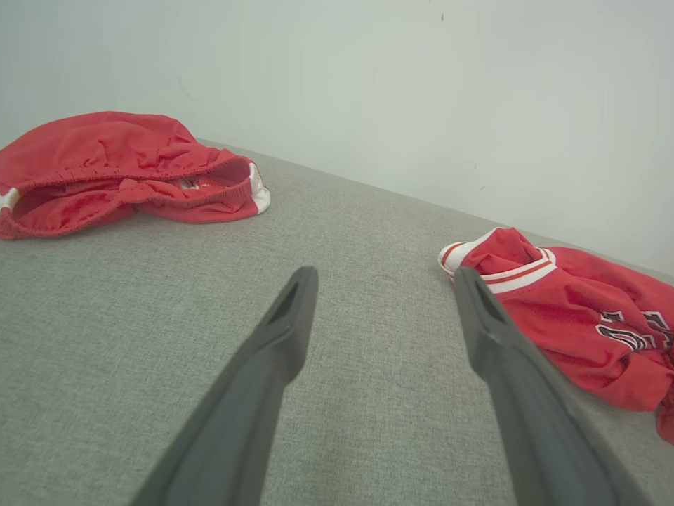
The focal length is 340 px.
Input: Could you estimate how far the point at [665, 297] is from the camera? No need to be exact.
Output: 24 cm.
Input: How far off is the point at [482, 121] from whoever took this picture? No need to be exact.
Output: 60 cm.
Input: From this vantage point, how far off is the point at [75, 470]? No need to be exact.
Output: 16 cm.
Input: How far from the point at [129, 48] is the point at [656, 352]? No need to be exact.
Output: 84 cm.
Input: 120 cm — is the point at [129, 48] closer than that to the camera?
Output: Yep.
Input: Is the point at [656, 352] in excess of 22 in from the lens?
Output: Nope.
